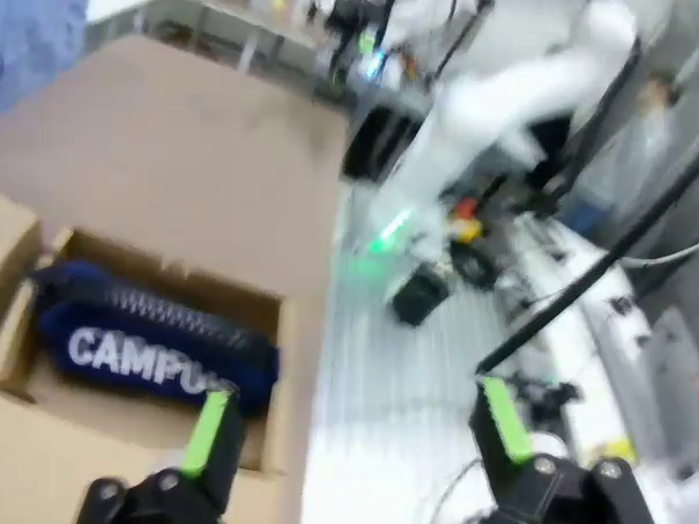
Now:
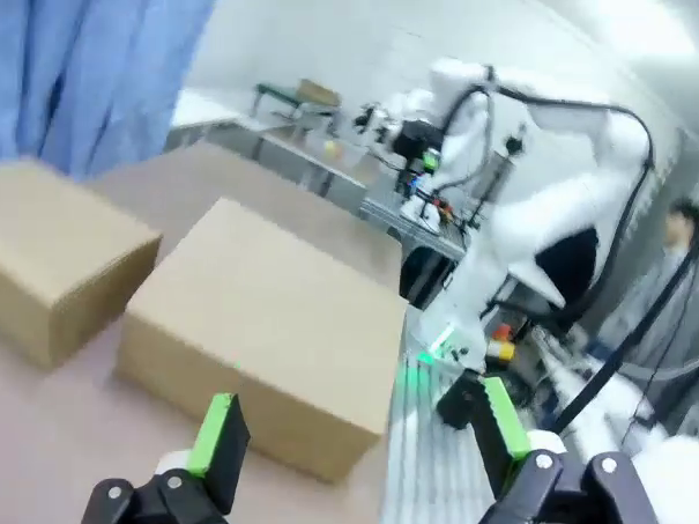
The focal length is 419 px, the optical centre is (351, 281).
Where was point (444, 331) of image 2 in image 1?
[396, 218]
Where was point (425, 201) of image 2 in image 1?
[383, 59]
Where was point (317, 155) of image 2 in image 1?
[263, 16]
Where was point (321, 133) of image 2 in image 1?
out of view
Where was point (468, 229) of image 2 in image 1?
[434, 82]
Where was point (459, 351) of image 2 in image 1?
[415, 235]
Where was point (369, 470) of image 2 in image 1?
[296, 427]
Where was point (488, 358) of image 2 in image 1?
[448, 238]
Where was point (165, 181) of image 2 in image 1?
[72, 107]
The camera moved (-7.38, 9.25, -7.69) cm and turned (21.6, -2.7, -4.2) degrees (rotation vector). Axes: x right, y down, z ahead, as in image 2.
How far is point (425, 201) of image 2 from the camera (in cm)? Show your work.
In image 1: (383, 59)
Lens distortion: too large to triangulate
Estimated depth ~ 207.0 cm
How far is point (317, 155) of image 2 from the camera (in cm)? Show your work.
In image 1: (263, 16)
Lens distortion: too large to triangulate
Estimated depth ~ 191.8 cm
